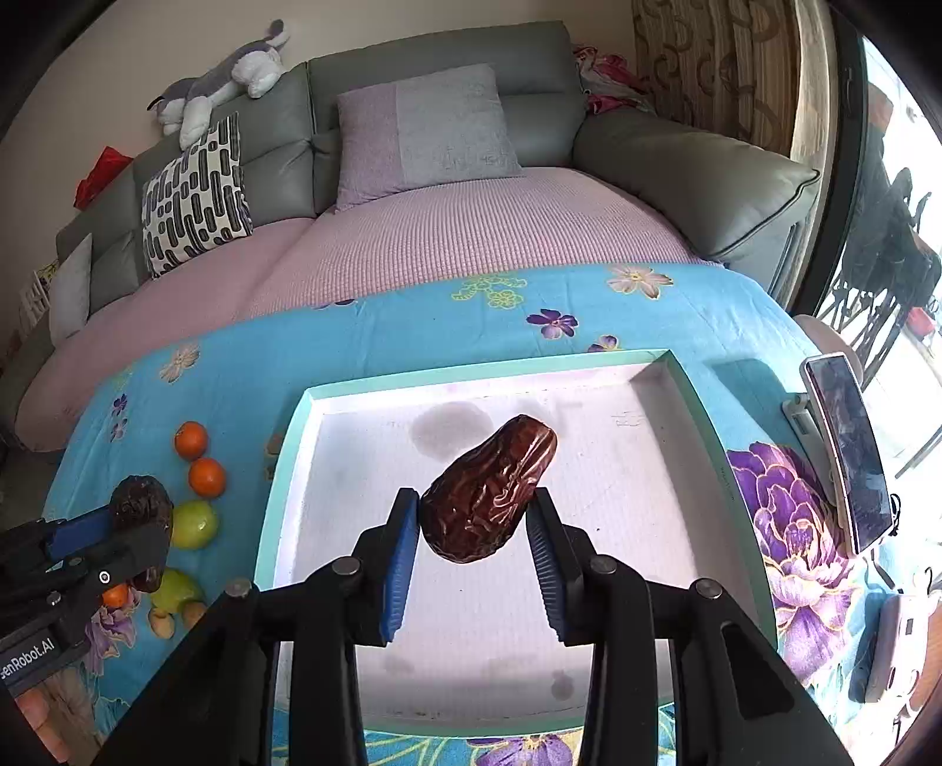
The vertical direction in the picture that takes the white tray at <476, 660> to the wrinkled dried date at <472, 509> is up.
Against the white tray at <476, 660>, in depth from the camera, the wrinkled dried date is closer.
